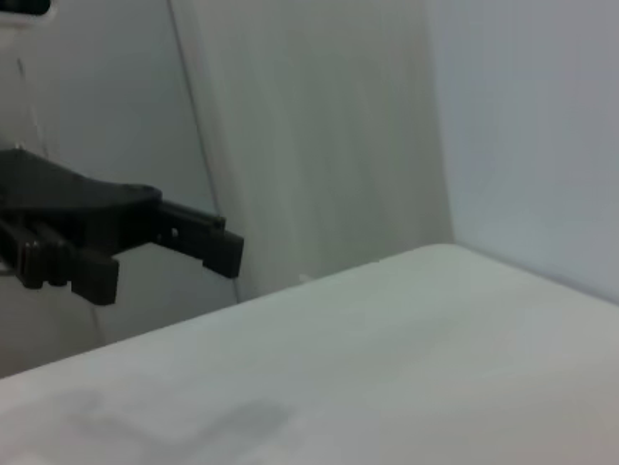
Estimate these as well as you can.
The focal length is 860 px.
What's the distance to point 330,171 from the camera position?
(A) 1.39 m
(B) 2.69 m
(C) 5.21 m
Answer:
A
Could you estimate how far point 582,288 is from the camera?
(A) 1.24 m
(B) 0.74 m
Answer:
B
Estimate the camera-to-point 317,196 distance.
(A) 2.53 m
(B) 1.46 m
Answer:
B
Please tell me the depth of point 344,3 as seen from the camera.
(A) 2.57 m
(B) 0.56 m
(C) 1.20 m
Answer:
C
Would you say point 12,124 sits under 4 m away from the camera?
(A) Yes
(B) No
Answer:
A
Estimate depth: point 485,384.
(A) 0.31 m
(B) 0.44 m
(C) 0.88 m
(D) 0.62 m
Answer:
D
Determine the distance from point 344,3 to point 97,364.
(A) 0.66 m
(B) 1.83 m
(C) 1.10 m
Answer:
A
